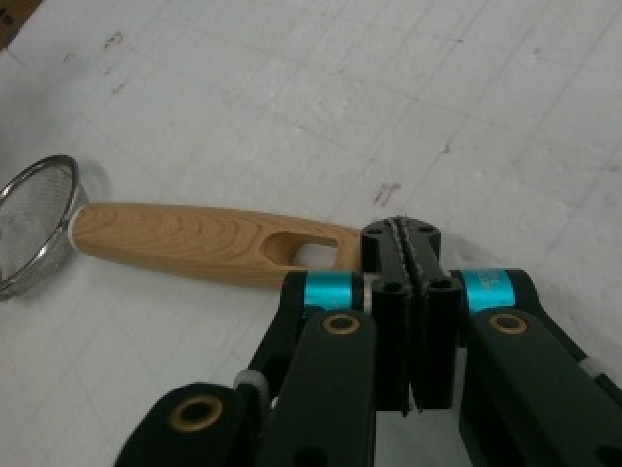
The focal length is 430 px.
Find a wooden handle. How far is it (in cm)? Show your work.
Pixel: (229, 245)
Opposite edges: (210, 278), (219, 209)
Span in the image = sqrt((219 - 210)**2 + (278 - 209)**2) = 70 px
True span ~ 2.1 cm
Depth = focal length * true span / span in the image = 430 * 2.1 / 70 = 12.9 cm
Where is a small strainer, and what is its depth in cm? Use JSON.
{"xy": [18, 249], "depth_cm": 21.2}
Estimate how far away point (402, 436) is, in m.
0.096
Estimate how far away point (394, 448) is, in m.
0.096
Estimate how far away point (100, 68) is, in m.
0.261
